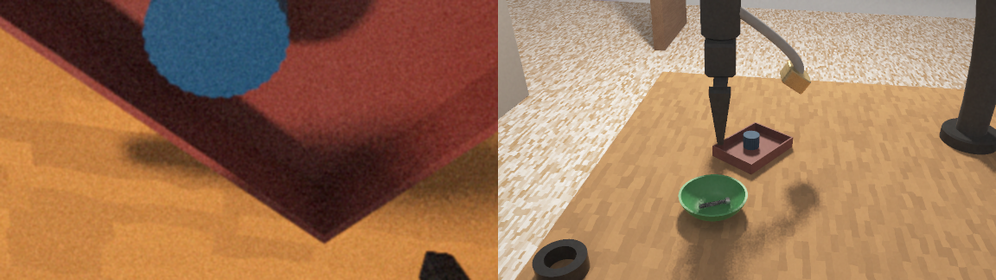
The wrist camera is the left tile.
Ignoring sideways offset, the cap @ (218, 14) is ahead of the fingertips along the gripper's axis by 10 mm.
